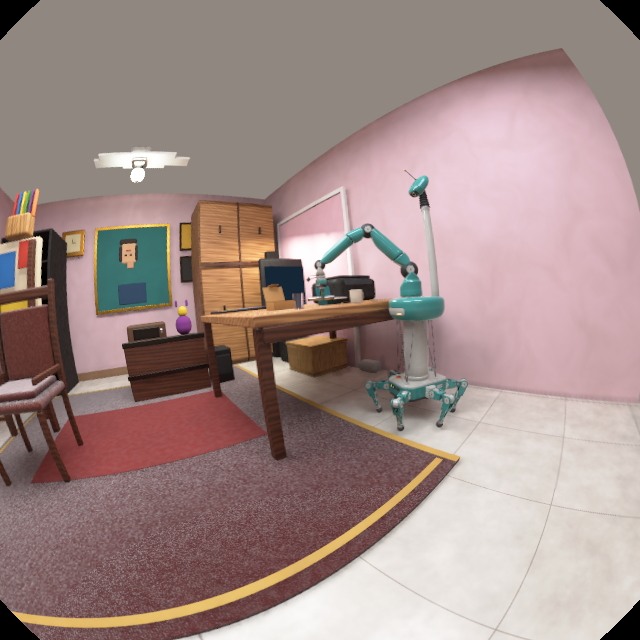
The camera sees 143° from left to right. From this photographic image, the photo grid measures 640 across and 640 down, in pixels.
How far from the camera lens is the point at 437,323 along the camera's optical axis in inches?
88.60

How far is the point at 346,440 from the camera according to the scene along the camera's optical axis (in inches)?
56.15

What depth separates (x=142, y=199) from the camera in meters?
3.278

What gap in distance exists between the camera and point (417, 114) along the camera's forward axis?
76.39 inches

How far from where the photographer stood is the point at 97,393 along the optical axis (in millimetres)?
2231

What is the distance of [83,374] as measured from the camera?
9.040 feet

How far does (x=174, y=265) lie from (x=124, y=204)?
146.5cm

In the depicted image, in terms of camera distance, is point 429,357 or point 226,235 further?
point 226,235

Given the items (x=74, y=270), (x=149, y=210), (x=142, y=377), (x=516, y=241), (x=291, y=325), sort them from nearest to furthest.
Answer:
(x=291, y=325) < (x=516, y=241) < (x=142, y=377) < (x=74, y=270) < (x=149, y=210)

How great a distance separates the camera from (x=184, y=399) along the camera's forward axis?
7.232 ft

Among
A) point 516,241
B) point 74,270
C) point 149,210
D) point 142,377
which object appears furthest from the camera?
point 149,210

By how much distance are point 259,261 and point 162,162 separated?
6.346 feet

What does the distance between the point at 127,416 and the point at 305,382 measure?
1.843 metres

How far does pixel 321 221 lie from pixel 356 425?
264.0 cm

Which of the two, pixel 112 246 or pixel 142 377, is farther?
pixel 112 246

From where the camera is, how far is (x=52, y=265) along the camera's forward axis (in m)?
1.977

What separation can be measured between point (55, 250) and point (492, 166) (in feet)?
16.659

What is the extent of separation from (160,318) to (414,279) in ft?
12.561

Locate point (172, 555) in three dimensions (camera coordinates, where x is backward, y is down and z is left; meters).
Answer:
(-0.537, 0.862, 0.540)

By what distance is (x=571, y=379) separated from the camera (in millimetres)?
1250

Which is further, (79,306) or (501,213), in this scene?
(79,306)

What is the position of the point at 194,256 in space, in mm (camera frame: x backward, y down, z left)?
(-3627, -1002, 1981)

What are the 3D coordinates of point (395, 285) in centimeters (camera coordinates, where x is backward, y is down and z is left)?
(-259.4, -36.2, -79.3)
